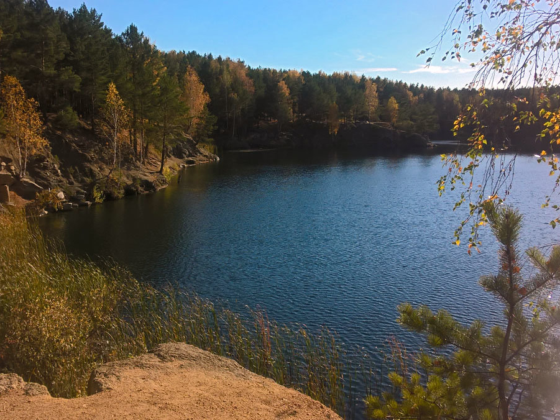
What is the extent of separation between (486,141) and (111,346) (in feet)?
40.8

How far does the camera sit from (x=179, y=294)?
19.1 meters

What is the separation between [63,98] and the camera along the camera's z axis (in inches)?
1752

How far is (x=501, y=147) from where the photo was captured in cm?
563

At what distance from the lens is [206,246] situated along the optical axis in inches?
1043

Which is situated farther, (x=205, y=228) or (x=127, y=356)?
(x=205, y=228)

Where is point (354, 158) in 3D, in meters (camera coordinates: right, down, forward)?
(13.56, -9.41, 80.50)

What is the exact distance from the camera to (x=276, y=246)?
87.7 feet

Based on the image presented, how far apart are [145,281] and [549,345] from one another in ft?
56.6

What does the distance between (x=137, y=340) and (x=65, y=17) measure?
57.7 metres

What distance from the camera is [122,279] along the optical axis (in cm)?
2019

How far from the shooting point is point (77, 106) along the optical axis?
52.6 metres

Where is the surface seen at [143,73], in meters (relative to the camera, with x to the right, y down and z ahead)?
(-15.78, -15.79, 48.89)

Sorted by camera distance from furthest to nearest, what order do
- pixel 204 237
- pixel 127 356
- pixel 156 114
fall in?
pixel 156 114 → pixel 204 237 → pixel 127 356

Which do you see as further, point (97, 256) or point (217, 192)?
point (217, 192)

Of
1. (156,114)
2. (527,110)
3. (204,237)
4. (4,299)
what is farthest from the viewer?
(156,114)

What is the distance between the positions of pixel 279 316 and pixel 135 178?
3280cm

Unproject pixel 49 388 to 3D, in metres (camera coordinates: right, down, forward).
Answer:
(-6.09, 4.70, 10.96)

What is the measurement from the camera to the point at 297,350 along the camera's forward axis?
1450cm

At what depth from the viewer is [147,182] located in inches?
1808

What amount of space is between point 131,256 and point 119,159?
26.1 m

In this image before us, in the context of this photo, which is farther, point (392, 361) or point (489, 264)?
point (489, 264)

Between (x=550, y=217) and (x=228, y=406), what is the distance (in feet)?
106
